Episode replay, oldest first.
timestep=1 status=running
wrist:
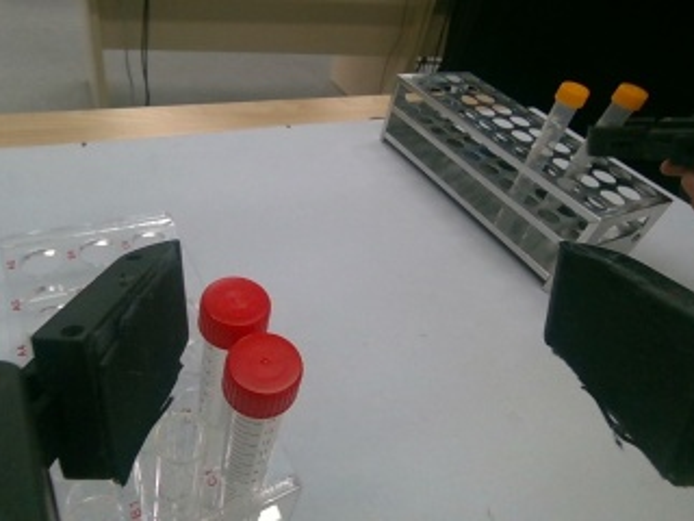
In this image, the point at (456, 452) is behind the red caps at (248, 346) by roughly 0.133 m.
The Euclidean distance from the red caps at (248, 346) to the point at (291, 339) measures 0.167 m.
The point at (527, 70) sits 1.299 m from the camera.
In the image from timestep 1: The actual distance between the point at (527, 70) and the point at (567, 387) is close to 1.204 m.
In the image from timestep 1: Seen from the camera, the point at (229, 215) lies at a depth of 0.366 m.
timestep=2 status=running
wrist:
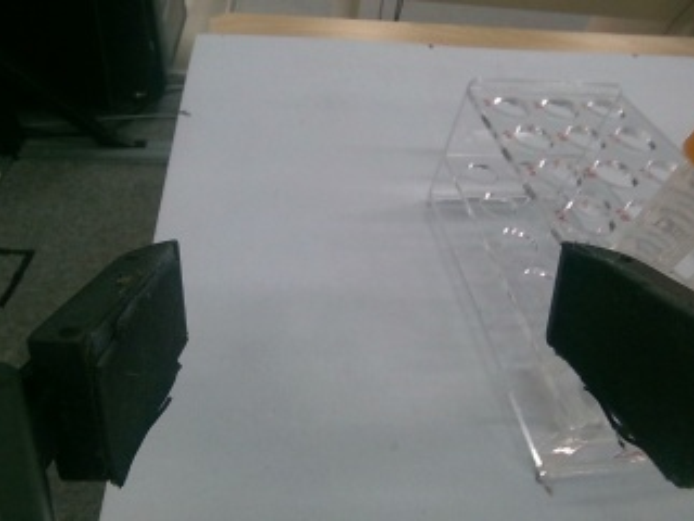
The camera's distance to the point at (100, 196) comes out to 1.209 m.
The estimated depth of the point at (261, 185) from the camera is 0.265 m.
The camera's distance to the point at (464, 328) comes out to 0.216 m.
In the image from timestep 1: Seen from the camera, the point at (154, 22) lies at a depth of 1.364 m.
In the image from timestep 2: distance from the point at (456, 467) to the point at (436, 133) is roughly 0.223 m
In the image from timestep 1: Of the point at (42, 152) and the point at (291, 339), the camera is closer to the point at (291, 339).
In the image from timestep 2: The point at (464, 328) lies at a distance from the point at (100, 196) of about 1.235 m.
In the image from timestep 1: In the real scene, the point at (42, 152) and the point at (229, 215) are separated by 0.167 m, point to point.
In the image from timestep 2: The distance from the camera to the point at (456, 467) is 0.173 m.
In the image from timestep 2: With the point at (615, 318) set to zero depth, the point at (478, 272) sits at 0.154 m.
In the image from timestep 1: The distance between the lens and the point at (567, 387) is 0.312 m.
